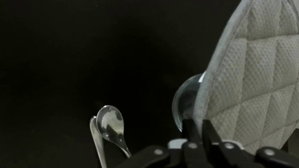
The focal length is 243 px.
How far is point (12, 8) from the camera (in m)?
0.236
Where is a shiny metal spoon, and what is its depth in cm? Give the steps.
Location: (110, 120)
Endpoints: (101, 135), (123, 129)
Apparent size = sqrt((123 - 101)**2 + (135 - 129)**2) = 23 px
Actual size ~ 2.9 cm
Distance = focal length * actual size / apparent size = 243 * 2.9 / 23 = 30.6 cm
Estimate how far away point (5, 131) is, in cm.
24.5
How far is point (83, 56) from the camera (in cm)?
27.5
